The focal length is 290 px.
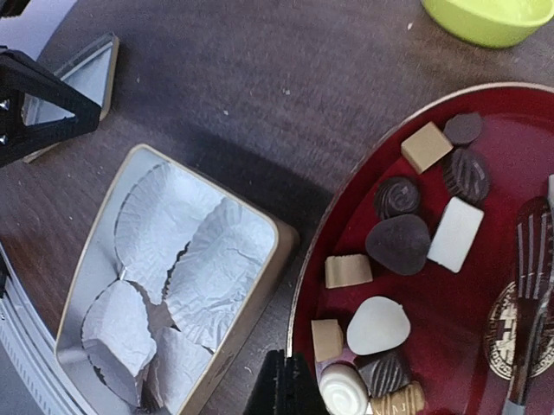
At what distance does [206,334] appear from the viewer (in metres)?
0.168

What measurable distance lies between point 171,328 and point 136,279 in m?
0.047

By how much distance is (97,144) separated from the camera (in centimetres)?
25.1

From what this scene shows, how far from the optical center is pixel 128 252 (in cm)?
19.3

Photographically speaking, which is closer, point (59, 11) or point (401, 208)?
point (401, 208)

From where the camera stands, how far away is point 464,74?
0.549 ft

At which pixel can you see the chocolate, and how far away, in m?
(396, 244), 0.144 m

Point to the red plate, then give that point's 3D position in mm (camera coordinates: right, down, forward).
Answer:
(519,156), at (154, -32, 144)

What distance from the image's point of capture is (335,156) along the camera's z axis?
0.183m

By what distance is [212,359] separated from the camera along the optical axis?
131 millimetres

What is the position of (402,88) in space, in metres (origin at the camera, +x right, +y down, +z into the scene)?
(0.083, -0.080, 0.179)

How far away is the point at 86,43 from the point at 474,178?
1.547ft

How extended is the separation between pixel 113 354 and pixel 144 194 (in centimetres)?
14.2

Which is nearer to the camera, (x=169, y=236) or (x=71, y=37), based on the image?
(x=169, y=236)

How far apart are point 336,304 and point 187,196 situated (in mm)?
122

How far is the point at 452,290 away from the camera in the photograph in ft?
0.479

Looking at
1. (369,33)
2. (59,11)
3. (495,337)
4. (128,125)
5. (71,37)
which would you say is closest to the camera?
(495,337)

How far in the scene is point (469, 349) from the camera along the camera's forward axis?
0.136 m

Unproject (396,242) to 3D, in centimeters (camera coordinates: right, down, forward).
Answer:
(6.0, 1.9, 14.4)
